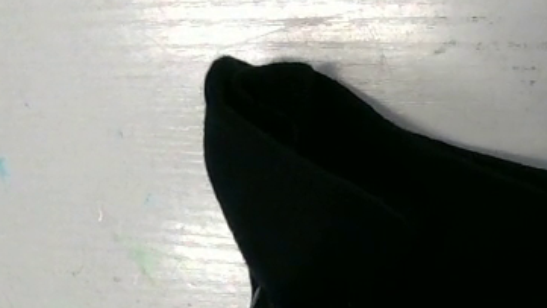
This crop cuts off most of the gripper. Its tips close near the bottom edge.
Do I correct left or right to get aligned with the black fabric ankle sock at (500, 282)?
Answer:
right
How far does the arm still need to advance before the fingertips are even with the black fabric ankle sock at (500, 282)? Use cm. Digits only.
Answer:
0.5
